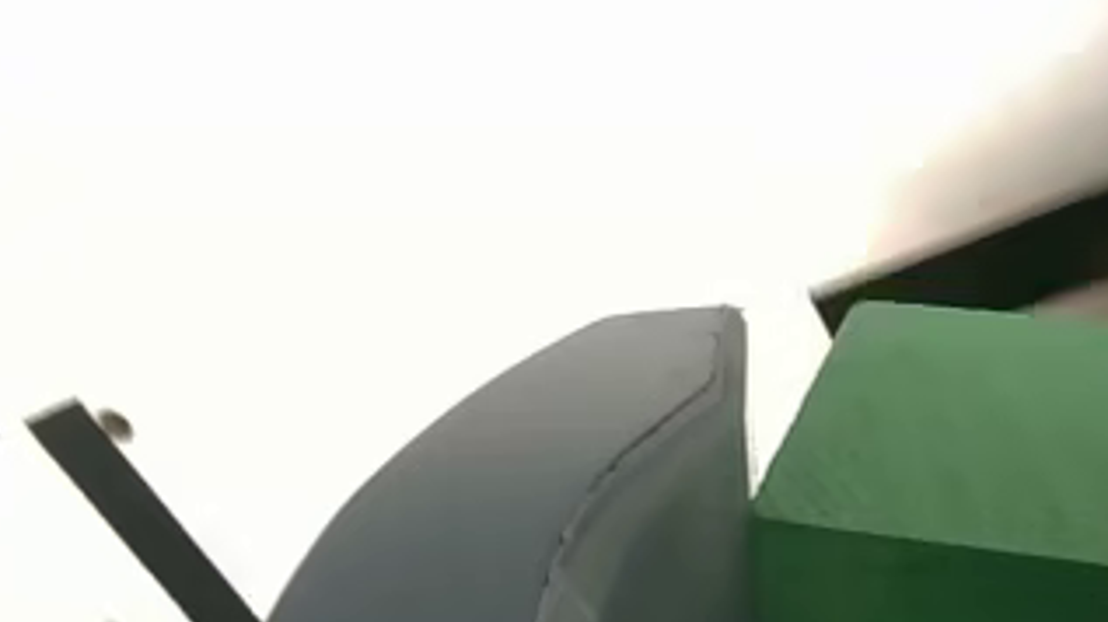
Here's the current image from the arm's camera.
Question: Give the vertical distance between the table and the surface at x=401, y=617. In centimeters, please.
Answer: 16.8 centimetres

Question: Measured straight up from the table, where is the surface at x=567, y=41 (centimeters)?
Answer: 0.0 centimetres

